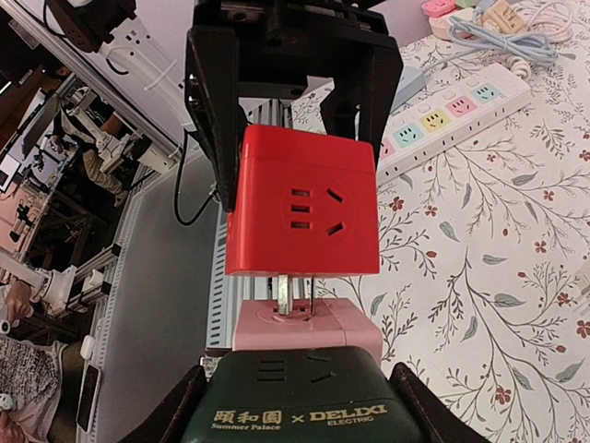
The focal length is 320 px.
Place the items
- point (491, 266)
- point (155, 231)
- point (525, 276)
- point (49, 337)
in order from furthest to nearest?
point (49, 337) → point (155, 231) → point (491, 266) → point (525, 276)

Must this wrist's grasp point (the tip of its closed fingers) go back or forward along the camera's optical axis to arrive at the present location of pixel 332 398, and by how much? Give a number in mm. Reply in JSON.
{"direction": "back", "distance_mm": 23}

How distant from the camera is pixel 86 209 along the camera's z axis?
2.999 m

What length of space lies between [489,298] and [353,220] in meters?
0.221

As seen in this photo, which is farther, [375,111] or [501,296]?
[501,296]

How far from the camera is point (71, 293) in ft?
2.586

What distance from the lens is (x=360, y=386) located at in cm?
7.5

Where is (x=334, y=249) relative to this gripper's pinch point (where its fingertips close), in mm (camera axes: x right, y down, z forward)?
(14, -41, 27)

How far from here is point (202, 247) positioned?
0.537 m

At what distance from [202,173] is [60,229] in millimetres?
3298

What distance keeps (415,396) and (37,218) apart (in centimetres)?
359.4

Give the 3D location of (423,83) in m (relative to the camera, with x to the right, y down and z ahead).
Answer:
(0.204, -0.218, 0.442)

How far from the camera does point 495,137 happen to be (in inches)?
13.13

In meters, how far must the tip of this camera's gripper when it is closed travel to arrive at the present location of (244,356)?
0.020

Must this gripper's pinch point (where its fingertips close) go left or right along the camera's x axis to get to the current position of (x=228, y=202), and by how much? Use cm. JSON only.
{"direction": "left", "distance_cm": 2.9}

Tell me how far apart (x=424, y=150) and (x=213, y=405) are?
1.211 feet

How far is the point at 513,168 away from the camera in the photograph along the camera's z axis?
0.301 metres

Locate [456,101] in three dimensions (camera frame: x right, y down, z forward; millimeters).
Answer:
(212, -155, 357)

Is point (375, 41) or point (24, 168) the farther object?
point (24, 168)

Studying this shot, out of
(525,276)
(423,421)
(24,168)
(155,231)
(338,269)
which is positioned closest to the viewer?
(423,421)

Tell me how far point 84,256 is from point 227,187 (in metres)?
3.609

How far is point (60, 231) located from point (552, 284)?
12.924 ft

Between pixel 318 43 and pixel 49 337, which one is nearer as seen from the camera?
pixel 318 43

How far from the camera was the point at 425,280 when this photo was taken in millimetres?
303

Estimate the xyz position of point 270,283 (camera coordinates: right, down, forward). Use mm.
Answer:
(-34, 85, 415)

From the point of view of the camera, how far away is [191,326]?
1.488 feet

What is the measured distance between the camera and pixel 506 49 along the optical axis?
33.2 centimetres
